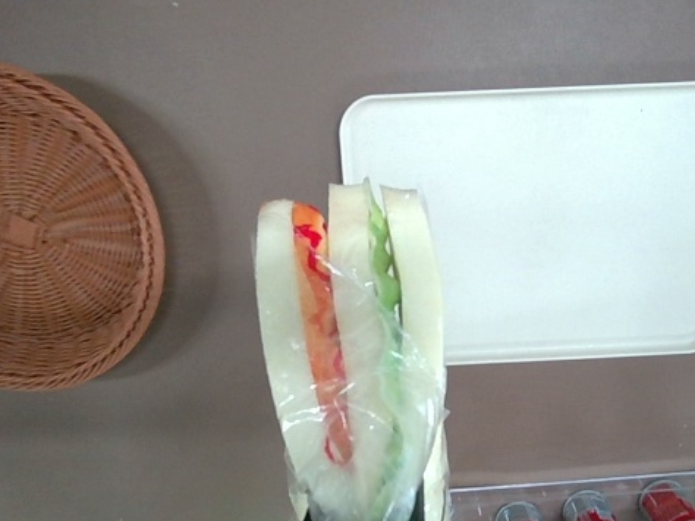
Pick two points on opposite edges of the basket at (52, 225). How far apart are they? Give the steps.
Physical size ≈ 27.5 cm
Edge pixels: (53, 85), (53, 388)
Apparent size = 388 - 85 = 303 px
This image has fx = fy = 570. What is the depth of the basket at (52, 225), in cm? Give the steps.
Distance = focal length × physical size / apparent size = 570 × 27.5 / 303 = 51.7 cm
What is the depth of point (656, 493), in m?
0.633
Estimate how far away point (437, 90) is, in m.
0.520
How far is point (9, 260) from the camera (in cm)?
54.6
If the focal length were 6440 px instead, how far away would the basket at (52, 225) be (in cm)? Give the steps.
Distance = focal length × physical size / apparent size = 6440 × 27.5 / 303 = 584.5 cm
